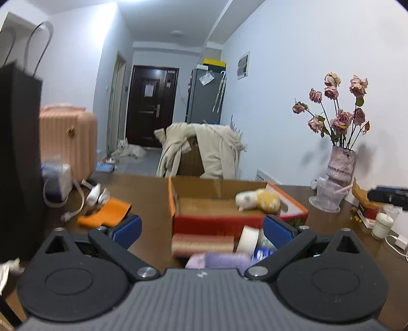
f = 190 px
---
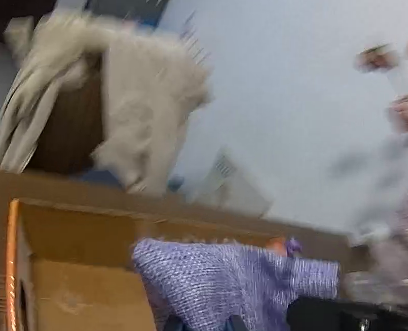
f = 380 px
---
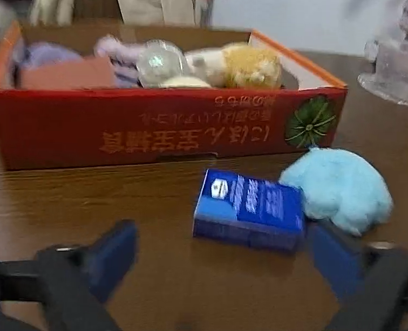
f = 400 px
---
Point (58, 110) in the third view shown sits 0.29 m from the camera.
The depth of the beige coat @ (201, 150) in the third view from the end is 1.25 m.
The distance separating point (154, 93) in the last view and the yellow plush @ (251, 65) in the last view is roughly 0.19 m.
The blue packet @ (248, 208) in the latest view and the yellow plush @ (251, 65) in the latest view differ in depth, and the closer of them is the blue packet.
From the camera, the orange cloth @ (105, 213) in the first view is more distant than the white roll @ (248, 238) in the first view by 0.08 m.
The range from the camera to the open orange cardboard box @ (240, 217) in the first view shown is 0.37 m.
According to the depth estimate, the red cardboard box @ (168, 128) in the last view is 0.33 m from the camera.
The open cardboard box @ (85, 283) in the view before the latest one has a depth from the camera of 0.37 m.
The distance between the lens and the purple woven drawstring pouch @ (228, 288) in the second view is 0.15 m.
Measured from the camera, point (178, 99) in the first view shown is 4.53 m away.
